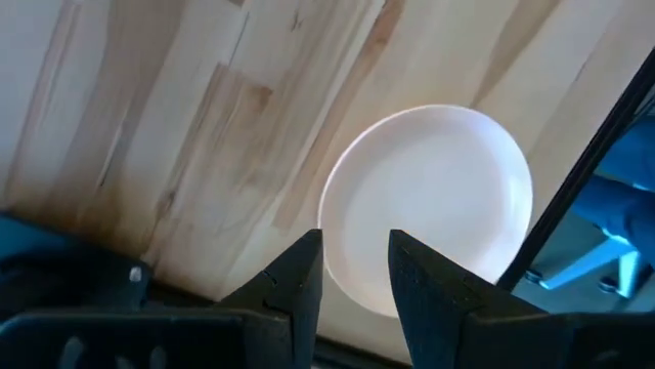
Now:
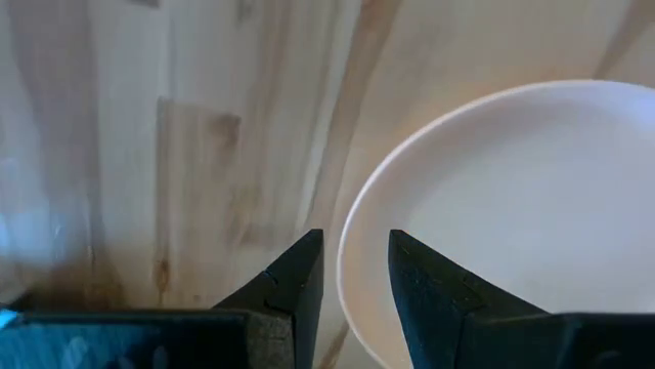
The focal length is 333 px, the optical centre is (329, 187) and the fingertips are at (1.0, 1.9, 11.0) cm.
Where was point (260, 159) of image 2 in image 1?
[278, 122]
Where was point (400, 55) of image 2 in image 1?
[379, 77]
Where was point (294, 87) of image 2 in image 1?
[314, 78]
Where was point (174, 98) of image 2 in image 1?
[230, 65]
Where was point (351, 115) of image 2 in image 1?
[344, 105]
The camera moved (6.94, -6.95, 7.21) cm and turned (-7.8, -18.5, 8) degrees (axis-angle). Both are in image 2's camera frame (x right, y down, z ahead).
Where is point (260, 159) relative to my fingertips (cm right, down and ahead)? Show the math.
Match in image 1: (278, 122)
Lens distortion: small
Without the rotation = (278, 122) rotated by (7.8, 18.5, -8) degrees = (374, 74)
Shift in x = 374 - 260 = 114 px
Pixels from centre = 374 - 329 = 45 px
Depth = (focal length * move right - pixels from centre * move ahead) / shift = (333 * 6.94 - 45 * 7.21) / 114 = (2311.02 - 324.45) / 114 = 1986.57 / 114 = 17.4 cm
Right of the camera = (x - centre x) * depth / focal length = (260 - 329) * 17.4 / 333 = -3.6 cm
Down from the camera = (y - centre y) * depth / focal length = (159 - 187) * 17.4 / 333 = -1.5 cm
Offset = (right, down, depth) - fingertips = (-3.6, -1.5, 17.4) - (1.0, 1.9, 11.0) = (-4.6, -3.4, 6.4) cm
Between the fingers? no
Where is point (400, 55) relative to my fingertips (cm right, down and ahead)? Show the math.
Match in image 1: (379, 77)
Lens distortion: small
Without the rotation = (379, 77) rotated by (7.8, 18.5, -8) degrees = (483, -7)
Shift in x = 483 - 400 = 83 px
Pixels from centre = 483 - 329 = 154 px
Depth = (focal length * move right - pixels from centre * move ahead) / shift = (333 * 6.94 - 154 * 7.21) / 83 = (2311.02 - 1110.34) / 83 = 1200.68 / 83 = 14.5 cm
Right of the camera = (x - centre x) * depth / focal length = (400 - 329) * 14.5 / 333 = 3.1 cm
Down from the camera = (y - centre y) * depth / focal length = (55 - 187) * 14.5 / 333 = -5.7 cm
Offset = (right, down, depth) - fingertips = (3.1, -5.7, 14.5) - (1.0, 1.9, 11.0) = (2.1, -7.6, 3.5) cm
Between the fingers? no
